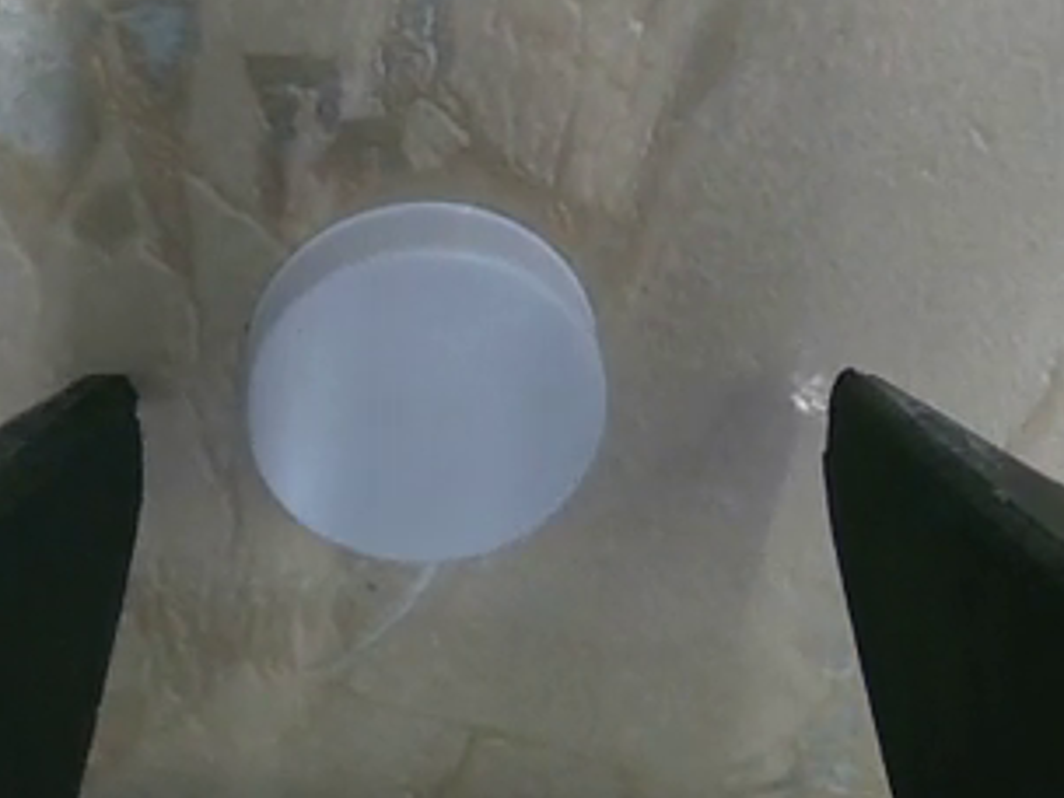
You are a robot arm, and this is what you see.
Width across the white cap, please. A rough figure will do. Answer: 0.04 m.
